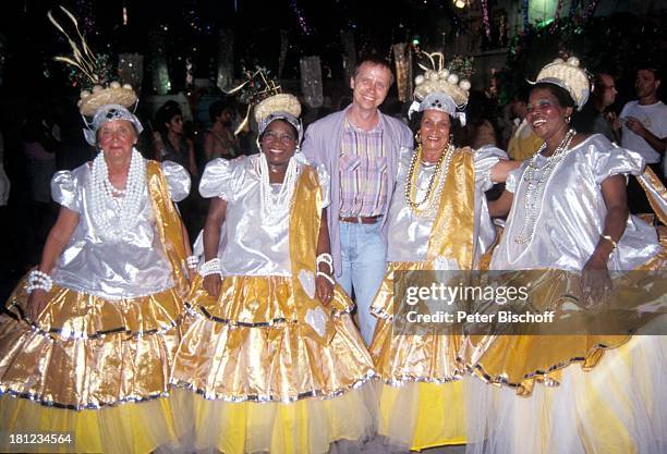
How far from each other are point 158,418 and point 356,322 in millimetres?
1910

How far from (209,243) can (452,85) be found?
179 centimetres

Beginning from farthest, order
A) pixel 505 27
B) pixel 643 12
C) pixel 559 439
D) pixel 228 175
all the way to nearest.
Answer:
pixel 505 27, pixel 643 12, pixel 228 175, pixel 559 439

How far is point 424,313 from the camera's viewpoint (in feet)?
12.3

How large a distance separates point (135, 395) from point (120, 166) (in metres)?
1.36

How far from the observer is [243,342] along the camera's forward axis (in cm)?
346

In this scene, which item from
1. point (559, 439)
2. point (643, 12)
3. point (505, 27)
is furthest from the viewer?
point (505, 27)

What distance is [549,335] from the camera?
3193 millimetres

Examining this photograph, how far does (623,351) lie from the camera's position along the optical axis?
10.4ft

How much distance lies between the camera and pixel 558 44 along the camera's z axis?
468 inches

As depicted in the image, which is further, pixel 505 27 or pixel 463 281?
pixel 505 27

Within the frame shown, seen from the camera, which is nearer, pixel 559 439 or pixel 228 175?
pixel 559 439

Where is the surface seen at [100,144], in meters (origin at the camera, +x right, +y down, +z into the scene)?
(-1.40, -0.50, 3.69)

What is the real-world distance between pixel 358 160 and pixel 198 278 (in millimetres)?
1279

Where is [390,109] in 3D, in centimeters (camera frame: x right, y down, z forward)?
(82, -169, 878)

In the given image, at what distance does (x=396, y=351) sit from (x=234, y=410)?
100cm

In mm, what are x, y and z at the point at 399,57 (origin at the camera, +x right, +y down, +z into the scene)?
(1146, -2956, 10664)

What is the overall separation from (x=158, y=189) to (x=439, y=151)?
175cm

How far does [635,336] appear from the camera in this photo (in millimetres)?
3193

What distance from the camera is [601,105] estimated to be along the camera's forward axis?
6.78 metres

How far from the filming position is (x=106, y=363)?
11.2 ft

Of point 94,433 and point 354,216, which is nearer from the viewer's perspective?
point 94,433

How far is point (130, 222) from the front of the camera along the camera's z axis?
3.63m
